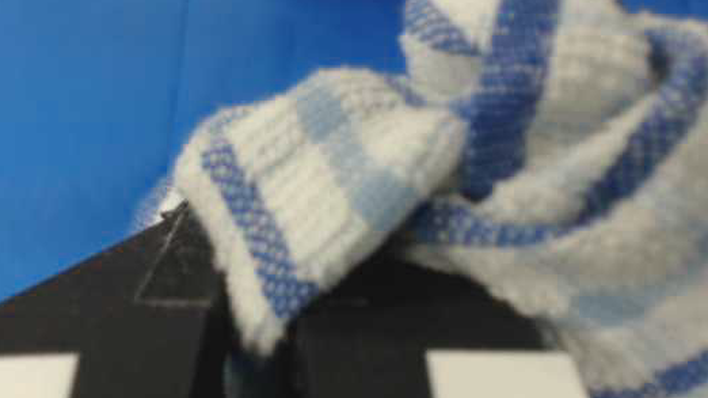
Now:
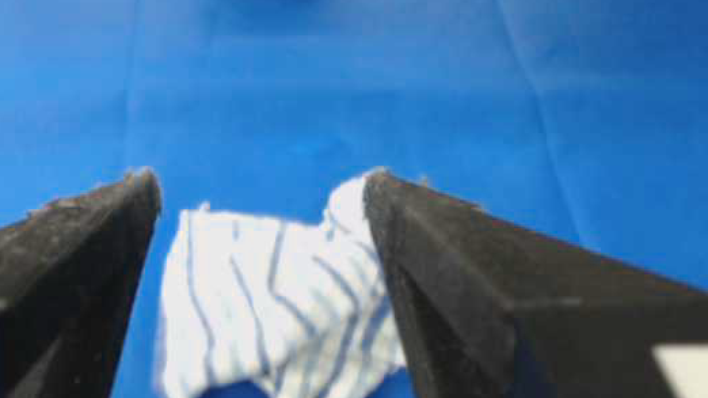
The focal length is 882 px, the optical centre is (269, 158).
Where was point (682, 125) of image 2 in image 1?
out of view
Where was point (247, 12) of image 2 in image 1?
[339, 31]
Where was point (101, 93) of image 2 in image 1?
[134, 166]
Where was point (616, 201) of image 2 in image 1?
out of view
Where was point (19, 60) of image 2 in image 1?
[23, 108]
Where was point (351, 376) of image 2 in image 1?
out of view
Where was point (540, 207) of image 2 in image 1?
out of view
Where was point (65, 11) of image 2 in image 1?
[88, 27]
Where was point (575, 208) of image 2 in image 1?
out of view
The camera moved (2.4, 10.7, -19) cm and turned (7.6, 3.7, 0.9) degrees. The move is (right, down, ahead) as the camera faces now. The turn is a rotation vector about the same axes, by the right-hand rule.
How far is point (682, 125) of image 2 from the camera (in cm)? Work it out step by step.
Match in image 1: out of view, so can't triangulate
Depth by eye ≈ 59.1 cm
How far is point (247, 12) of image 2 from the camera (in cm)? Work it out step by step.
Match in image 1: (339, 31)
Lens distortion: small
Without the rotation = (339, 31) rotated by (-7.6, -3.7, -0.9) degrees = (280, 148)
Parallax in y = 148 - 12 = 136 px
Pixels from centre = 148 - 158 = -10 px
Depth = (focal length × move down - pixels from centre × move ahead) / parallax = (882 × 10.7 - (-10) × (-19)) / 136 = (9437.4 - 190) / 136 = 9247.4 / 136 = 68.0 cm
